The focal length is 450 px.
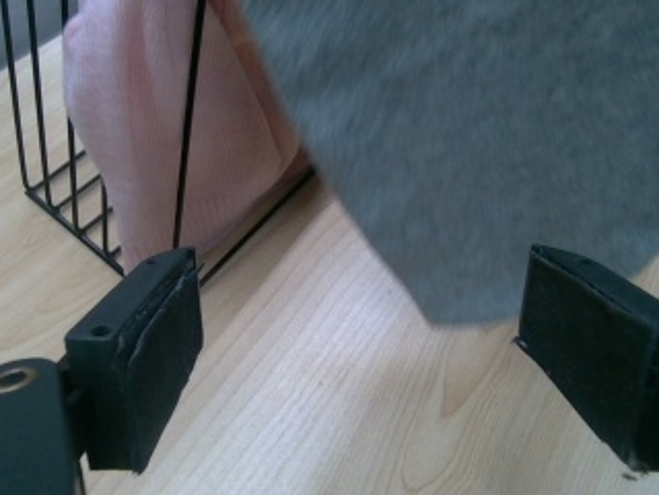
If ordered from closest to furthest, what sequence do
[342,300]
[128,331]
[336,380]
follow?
1. [128,331]
2. [336,380]
3. [342,300]

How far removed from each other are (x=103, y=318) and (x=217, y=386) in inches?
7.71

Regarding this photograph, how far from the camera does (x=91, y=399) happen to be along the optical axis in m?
0.065

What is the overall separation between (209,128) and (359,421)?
17.1cm

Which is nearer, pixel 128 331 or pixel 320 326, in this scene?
pixel 128 331

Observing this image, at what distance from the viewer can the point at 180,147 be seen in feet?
0.683

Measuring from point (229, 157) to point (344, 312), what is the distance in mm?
113

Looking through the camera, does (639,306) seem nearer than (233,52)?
Yes

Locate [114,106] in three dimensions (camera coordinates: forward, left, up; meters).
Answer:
(0.175, 0.086, 0.056)

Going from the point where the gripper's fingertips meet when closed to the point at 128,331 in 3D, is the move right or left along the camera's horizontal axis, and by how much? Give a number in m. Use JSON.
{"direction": "left", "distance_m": 0.036}

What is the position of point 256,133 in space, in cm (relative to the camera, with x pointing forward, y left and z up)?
(24.8, 4.1, 6.4)

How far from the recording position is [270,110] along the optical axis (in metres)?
0.249

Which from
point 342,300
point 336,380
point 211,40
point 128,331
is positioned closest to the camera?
point 128,331

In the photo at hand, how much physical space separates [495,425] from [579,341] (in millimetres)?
180

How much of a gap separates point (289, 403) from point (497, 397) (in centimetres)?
11.4

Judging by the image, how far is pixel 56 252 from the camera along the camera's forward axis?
0.294 metres

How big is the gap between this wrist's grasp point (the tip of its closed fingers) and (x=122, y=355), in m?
0.061

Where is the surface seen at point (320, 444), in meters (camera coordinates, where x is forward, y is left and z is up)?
(0.234, 0.005, -0.103)

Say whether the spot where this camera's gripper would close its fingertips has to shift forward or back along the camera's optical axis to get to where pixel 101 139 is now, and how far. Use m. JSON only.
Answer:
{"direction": "forward", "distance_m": 0.071}

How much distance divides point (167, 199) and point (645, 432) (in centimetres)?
20.8

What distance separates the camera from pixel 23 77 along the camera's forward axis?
1.285 ft

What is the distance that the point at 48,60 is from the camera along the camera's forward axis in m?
0.405

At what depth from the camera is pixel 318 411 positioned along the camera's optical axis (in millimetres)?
243

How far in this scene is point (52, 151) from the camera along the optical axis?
0.343 metres

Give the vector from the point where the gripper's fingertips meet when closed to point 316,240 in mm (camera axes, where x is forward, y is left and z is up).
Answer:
(187, 15, 12)

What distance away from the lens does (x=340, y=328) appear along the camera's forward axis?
10.55 inches

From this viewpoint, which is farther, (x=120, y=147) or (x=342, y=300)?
(x=342, y=300)
